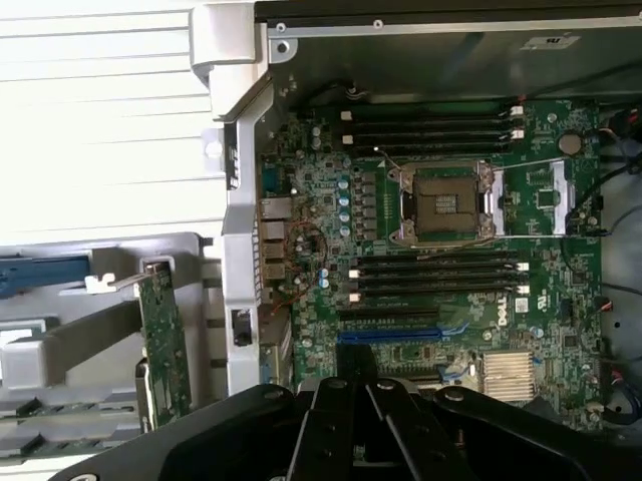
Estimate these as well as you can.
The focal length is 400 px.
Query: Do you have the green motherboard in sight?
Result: yep
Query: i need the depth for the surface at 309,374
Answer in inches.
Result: around 14.5 inches
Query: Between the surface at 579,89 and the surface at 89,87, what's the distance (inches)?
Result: around 17.4 inches
